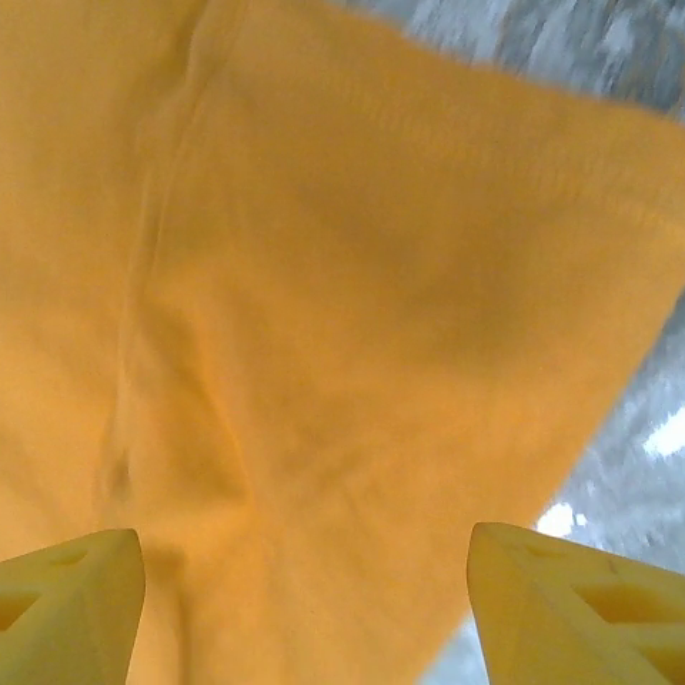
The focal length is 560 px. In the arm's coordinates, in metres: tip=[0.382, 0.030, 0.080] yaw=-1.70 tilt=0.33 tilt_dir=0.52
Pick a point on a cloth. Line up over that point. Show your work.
Cloth: at (267, 286)
Where the gripper would land: (351, 428)
Error right in the picture ≈ -0.022 m
Error up in the picture ≈ 0.040 m
Picture right, in the arm's axes = (cos(yaw), sin(yaw)) = (cos(-1.70), sin(-1.70)) = (-0.129, -0.992)
Picture up, in the arm's axes = (-sin(yaw), cos(yaw)) = (0.992, -0.129)
Move = error right × picture right + error up × picture up = -0.022 × (-0.129, -0.992) + 0.040 × (0.992, -0.129) = (0.043, 0.017) m
Target = tip + move = (0.382, 0.030) + (0.043, 0.017) = (0.425, 0.047) m
Distance to move = √(0.043² + 0.017²) = 0.046 m
Lined up before moving (within 0.02 m)? 0.046 ≥ 0.02, so no
